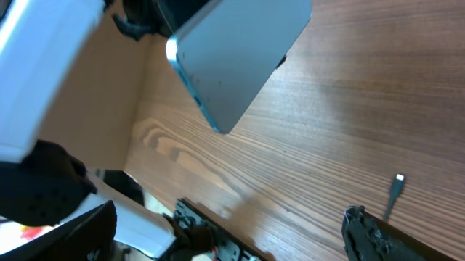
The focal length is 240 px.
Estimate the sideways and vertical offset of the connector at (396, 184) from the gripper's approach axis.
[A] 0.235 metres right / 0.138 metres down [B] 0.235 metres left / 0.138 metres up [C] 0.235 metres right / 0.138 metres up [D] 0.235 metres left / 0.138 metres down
[A]

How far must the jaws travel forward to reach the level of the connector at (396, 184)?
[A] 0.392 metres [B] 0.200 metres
[B]

